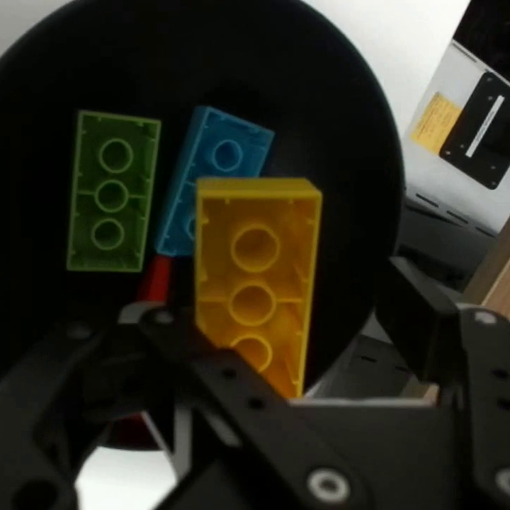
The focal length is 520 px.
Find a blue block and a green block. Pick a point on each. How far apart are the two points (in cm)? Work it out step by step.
Blue block: at (227, 142), depth ≈ 21.4 cm
Green block: at (117, 139), depth ≈ 19.9 cm
Difference across the image ≈ 4.3 cm
Depth difference = 21.4 - 19.9 = 1.5 cm
Distance = √(difference across the image² + depth difference²) = √(4.3² + 1.5²) = 4.6 cm
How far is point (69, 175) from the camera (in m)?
0.214
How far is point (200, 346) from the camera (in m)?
0.109
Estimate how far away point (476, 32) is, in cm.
104.8
